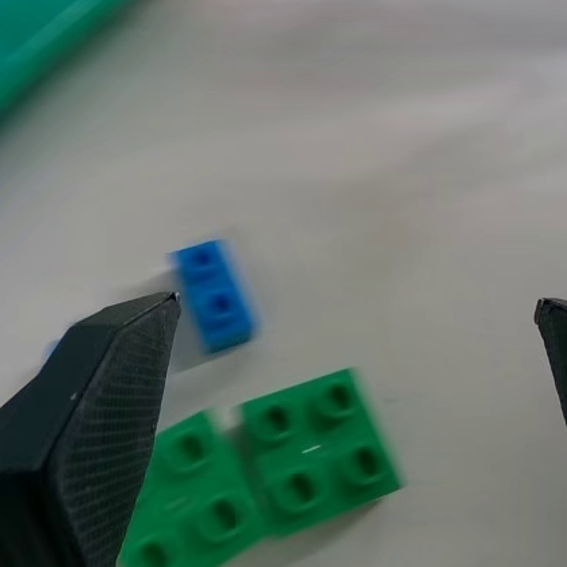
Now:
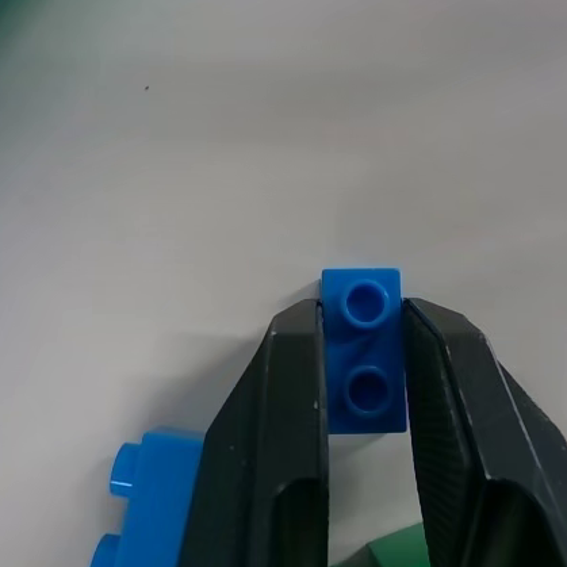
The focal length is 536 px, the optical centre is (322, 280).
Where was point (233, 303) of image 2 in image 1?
[168, 269]
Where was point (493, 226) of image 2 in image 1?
[340, 225]
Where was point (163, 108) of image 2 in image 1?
[131, 161]
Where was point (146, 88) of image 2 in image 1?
[122, 150]
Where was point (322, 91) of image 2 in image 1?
[232, 153]
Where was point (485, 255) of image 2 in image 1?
[335, 240]
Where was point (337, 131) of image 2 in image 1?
[241, 174]
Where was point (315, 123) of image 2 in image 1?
[227, 170]
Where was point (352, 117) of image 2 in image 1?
[250, 166]
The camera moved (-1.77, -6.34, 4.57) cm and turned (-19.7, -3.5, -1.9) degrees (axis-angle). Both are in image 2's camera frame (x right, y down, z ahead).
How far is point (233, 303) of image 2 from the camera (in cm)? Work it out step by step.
Same point in image 1: (168, 269)
Lens distortion: small
Corrected for the turn = (168, 269) rotated by (19.7, 3.5, 1.9) degrees = (197, 72)
Shift in y = 72 - 303 = -231 px
Pixels from centre = 72 - 280 = -208 px
Depth = (focal length * move down - pixels from centre * move ahead) / shift = (536 * (-6.34) - (-208) * 4.57) / (-231) = (-3398.24 - (-950.56)) / (-231) = -2447.68 / (-231) = 10.6 cm
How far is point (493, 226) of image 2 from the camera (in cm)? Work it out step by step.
Same point in image 1: (340, 225)
Lens distortion: small
Corrected for the turn = (340, 225) rotated by (19.7, 3.5, 1.9) degrees = (382, 24)
Shift in y = 24 - 226 = -202 px
Pixels from centre = 24 - 280 = -256 px
Depth = (focal length * move down - pixels from centre * move ahead) / shift = (536 * (-6.34) - (-256) * 4.57) / (-202) = (-3398.24 - (-1169.92)) / (-202) = -2228.32 / (-202) = 11.0 cm
